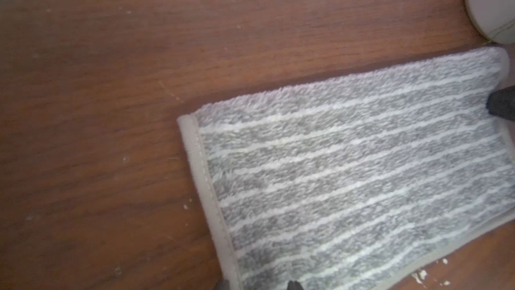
teleop check: sideways distance from claw to the dishcloth @ x=354, y=180 in inches? Use a full sentence.
=> Taken left-right from the claw, the dishcloth @ x=354, y=180 is located 2.5 in to the right.
how far forward along the gripper's axis is the dishcloth @ x=354, y=180 relative to the finger tips
I need it in inches. Use a full sentence.
=> Counting only the direction the gripper points, the dishcloth @ x=354, y=180 is ahead of the jaw tips by 1.8 in.
Should the gripper go up or down in the onboard camera view so it's aimed squarely at the dishcloth @ x=354, y=180? Use a full sentence.
=> As shown by the wrist cam, the gripper reaches the dishcloth @ x=354, y=180 in aim by moving up.
